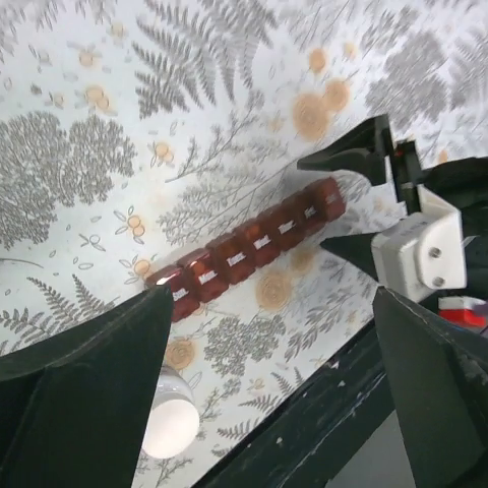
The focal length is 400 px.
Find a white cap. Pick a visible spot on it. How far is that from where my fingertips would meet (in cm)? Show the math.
Where the fingertips would meet: at (273, 296), depth ~ 14.9 cm
White cap: at (173, 424), depth ~ 24.8 cm
Forward = object depth - fingertip depth = 24.8 - 14.9 = 9.9 cm
Right of the fingertips ~ -6.3 cm
Down from the fingertips ~ 9.2 cm
Distance = sqrt(forward**2 + right**2 + down**2) = sqrt(9.9**2 + (-6.3)**2 + 9.2**2) = 14.9 cm
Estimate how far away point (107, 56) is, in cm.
28.7
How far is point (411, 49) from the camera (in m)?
0.456
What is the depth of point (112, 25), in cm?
28.7
